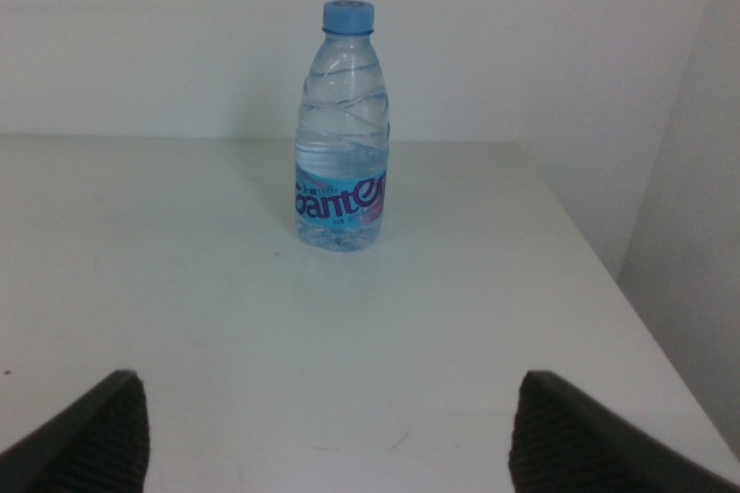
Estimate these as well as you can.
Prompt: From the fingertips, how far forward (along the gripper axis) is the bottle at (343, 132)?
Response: Still 31.0 cm.

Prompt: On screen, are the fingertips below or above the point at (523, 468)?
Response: The fingertips appear above the point at (523, 468) in the picture.

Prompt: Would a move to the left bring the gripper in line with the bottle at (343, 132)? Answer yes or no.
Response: No

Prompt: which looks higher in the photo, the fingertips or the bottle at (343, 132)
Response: In the photo, the bottle at (343, 132) appears higher than the fingertips.

